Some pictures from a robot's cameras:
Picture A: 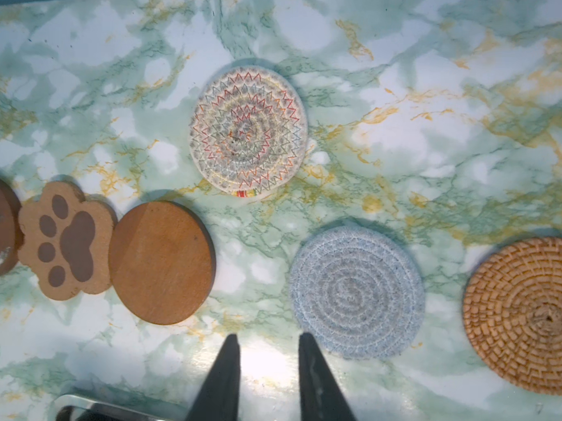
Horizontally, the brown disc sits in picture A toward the right.
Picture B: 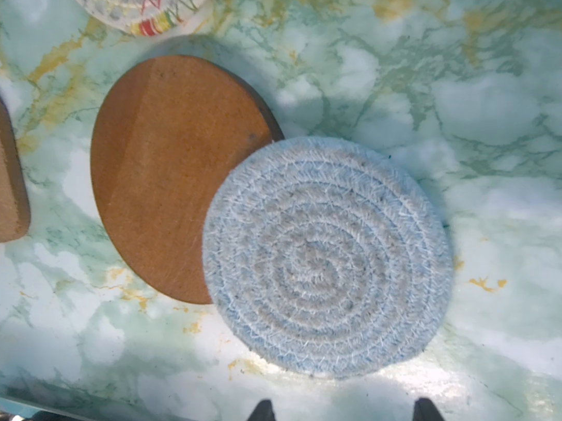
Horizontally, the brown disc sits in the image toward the left.
